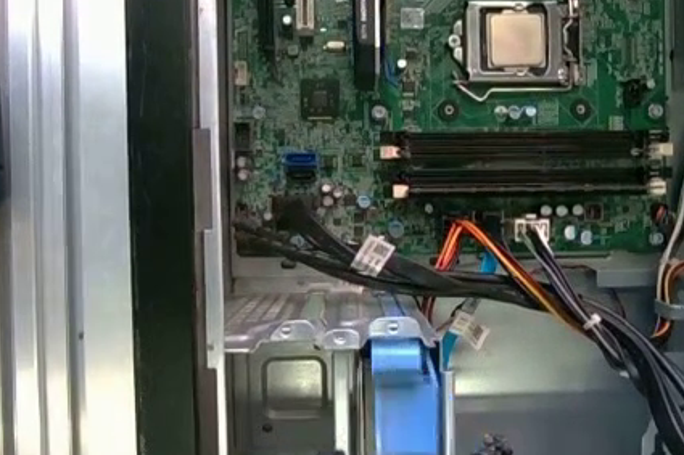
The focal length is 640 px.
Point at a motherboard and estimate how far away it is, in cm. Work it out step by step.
Location: (448, 36)
Edges: (232, 45), (665, 45)
Size in the image = 665 - 232 = 433 px
Real size: about 24.5 cm
Distance = focal length * real size / size in the image = 640 * 24.5 / 433 = 36.2 cm
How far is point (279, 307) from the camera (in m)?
0.286
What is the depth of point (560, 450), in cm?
38.2
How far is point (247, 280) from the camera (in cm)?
36.2
